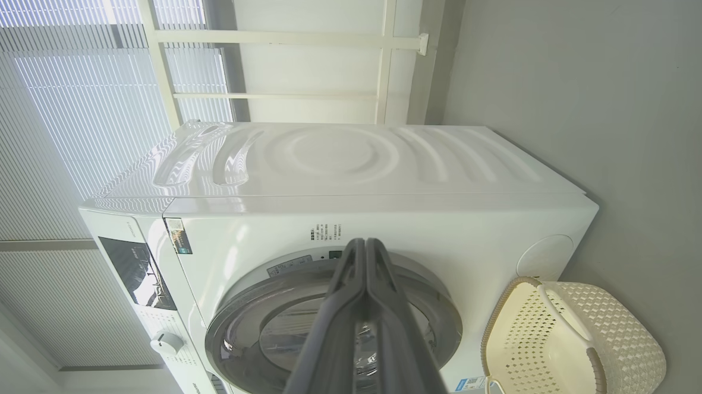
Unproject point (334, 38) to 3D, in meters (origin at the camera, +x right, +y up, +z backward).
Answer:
(-0.065, 0.623, -1.201)

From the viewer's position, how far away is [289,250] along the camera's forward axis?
46.1 cm

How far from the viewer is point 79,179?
1498 millimetres

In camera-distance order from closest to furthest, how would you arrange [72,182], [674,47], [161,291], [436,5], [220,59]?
[674,47] → [161,291] → [436,5] → [220,59] → [72,182]

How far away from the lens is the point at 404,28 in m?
1.27

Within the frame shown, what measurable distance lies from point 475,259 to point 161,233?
513 mm

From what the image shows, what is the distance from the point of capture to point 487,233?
1.578 feet

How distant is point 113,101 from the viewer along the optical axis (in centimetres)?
134.7

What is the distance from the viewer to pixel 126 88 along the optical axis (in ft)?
4.36

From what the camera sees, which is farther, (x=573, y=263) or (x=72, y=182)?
(x=72, y=182)

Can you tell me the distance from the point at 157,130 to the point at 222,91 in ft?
1.26

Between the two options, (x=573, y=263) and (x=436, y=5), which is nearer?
(x=573, y=263)

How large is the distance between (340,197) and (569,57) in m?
0.54

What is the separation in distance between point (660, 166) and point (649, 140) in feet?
0.15

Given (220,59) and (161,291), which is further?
(220,59)

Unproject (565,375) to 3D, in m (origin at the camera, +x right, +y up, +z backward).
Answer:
(0.450, -0.374, -0.560)

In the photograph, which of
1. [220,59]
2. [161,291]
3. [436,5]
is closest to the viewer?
[161,291]

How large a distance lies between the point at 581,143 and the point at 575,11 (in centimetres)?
25.8

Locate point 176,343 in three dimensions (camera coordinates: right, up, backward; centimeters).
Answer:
(-36.8, -30.9, -59.1)

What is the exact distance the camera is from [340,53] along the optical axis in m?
1.30

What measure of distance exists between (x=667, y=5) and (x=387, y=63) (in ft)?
3.14

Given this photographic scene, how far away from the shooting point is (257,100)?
137.7cm

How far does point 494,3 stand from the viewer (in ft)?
2.83
